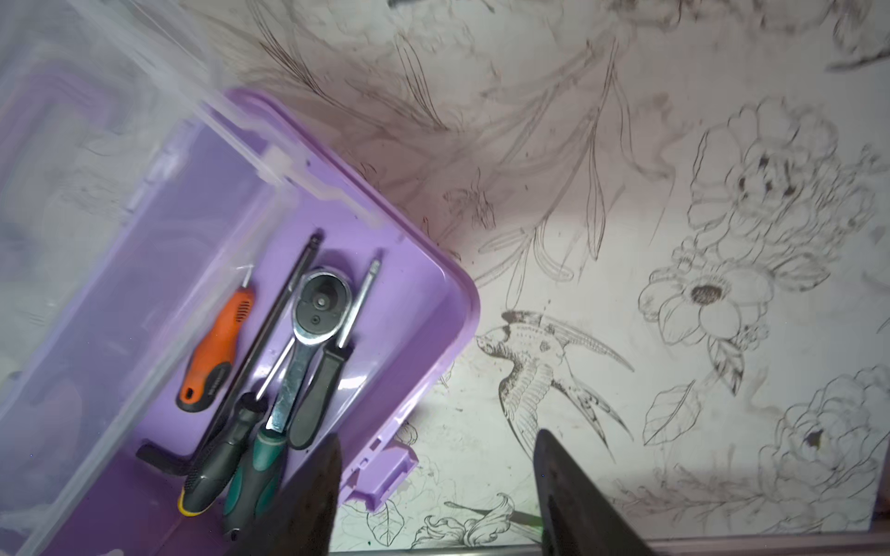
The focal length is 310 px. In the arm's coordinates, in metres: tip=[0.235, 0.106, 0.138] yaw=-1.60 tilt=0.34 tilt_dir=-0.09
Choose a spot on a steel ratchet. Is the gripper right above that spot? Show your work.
Steel ratchet: pixel (314, 313)
Where the gripper would land: (437, 365)
Error right in the picture ≈ -0.079 m
Error up in the picture ≈ 0.012 m
Picture right, in the arm's axes = (cos(yaw), sin(yaw)) = (cos(-1.60), sin(-1.60)) = (-0.029, -1.000)
Picture up, in the arm's axes = (-sin(yaw), cos(yaw)) = (1.000, -0.029)
Move = error right * picture right + error up * picture up = -0.079 * (-0.029, -1.000) + 0.012 * (1.000, -0.029) = (0.014, 0.079) m
Target = tip + move = (0.235, 0.106) + (0.014, 0.079) = (0.249, 0.185) m
Length of the move = sqrt(0.014^2 + 0.079^2) = 0.080 m
Lined up (within 0.02 m)? 0.080 >= 0.02, so no
